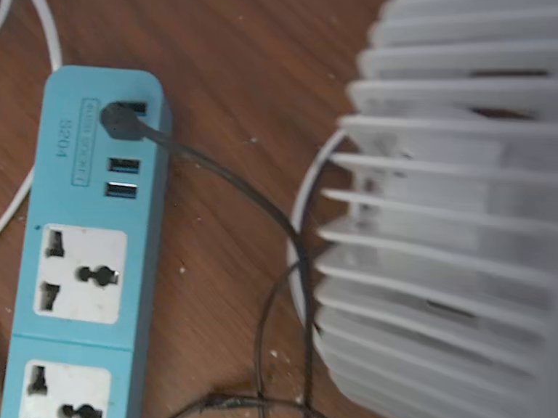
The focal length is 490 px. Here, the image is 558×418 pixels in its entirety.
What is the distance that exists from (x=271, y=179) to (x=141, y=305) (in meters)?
0.079

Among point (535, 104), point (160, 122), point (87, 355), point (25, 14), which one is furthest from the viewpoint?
point (25, 14)

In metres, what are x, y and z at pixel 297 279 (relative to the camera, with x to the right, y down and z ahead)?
(0.006, 0.029, 0.217)

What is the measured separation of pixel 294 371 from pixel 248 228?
0.060 metres

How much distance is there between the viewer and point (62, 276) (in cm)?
17.6

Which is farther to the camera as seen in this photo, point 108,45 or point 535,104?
point 108,45

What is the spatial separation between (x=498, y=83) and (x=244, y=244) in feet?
0.422

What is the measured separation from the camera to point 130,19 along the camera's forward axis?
0.229 m

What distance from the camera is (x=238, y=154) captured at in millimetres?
225

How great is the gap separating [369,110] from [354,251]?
0.032 meters

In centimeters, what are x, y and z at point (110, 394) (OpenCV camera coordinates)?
(-6.4, 6.6, 17.2)

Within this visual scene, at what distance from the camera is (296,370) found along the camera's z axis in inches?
8.36

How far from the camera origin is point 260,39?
235 millimetres

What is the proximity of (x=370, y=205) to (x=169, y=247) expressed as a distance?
0.114 meters

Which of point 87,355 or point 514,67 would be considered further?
point 87,355

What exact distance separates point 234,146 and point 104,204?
6.8 centimetres

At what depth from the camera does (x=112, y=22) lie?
228 millimetres

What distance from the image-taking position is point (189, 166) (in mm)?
221

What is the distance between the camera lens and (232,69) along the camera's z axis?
0.759 feet

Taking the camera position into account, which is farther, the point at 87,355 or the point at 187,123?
the point at 187,123

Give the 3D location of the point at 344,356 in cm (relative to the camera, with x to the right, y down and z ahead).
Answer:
(1.5, 3.6, 13.2)

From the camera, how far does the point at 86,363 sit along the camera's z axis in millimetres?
172

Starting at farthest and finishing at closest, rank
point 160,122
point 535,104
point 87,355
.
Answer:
point 160,122 → point 87,355 → point 535,104
